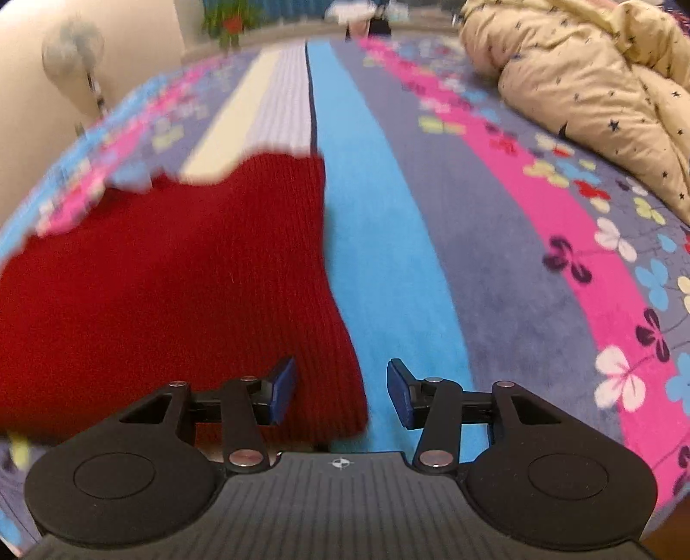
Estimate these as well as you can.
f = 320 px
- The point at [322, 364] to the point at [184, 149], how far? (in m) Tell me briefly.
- I'd say 0.509 meters.
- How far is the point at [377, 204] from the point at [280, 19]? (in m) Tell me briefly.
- Estimated: 2.510 meters.
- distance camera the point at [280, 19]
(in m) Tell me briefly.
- The camera is 1.797 meters from the point at [280, 19].
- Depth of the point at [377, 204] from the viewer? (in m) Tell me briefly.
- It's roughly 0.326 meters from the lens.
